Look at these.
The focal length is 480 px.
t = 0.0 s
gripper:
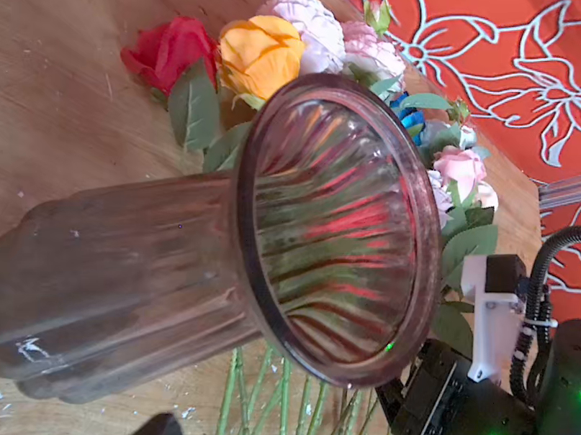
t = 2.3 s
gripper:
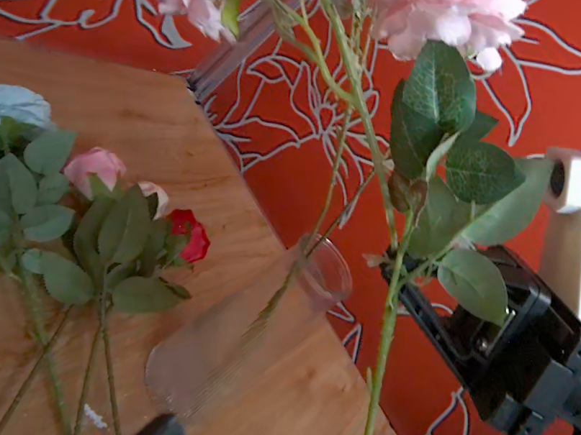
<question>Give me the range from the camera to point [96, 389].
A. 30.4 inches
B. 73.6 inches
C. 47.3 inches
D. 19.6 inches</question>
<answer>D</answer>
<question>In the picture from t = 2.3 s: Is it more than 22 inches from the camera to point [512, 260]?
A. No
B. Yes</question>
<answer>A</answer>
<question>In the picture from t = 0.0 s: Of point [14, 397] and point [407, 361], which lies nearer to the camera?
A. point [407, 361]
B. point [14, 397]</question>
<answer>A</answer>
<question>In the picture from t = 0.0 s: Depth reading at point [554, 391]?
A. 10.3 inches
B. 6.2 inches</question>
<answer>A</answer>
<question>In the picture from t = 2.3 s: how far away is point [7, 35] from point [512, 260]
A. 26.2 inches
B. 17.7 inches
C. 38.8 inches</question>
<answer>A</answer>
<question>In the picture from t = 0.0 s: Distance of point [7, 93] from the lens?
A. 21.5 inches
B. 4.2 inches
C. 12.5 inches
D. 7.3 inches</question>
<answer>C</answer>
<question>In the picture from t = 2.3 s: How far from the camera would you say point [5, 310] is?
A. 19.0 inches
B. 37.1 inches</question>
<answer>A</answer>
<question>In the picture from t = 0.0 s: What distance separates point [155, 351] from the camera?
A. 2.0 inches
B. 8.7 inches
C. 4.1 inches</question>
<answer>B</answer>
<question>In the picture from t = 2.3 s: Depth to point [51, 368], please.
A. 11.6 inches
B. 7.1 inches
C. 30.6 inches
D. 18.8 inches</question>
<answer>D</answer>
